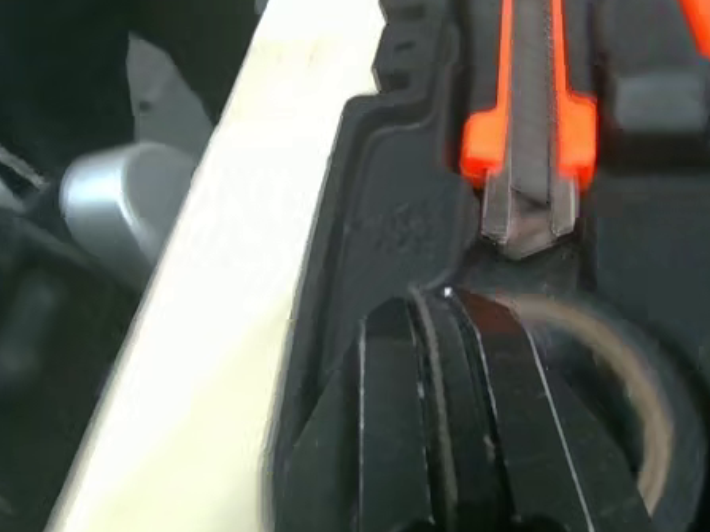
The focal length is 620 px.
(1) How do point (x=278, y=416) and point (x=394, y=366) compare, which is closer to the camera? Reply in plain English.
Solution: Point (x=394, y=366), I think.
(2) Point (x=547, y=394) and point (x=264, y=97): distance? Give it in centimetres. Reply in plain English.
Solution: Around 15.2 cm, point to point.
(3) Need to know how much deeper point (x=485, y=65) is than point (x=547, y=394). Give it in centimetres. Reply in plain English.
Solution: Point (x=485, y=65) sits 6.5 cm further back.
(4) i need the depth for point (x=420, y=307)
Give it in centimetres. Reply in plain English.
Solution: Estimated at 8.5 cm.
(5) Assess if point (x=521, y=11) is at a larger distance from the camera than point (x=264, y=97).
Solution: no
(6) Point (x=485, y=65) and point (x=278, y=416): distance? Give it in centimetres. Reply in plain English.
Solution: Close to 8.6 cm.
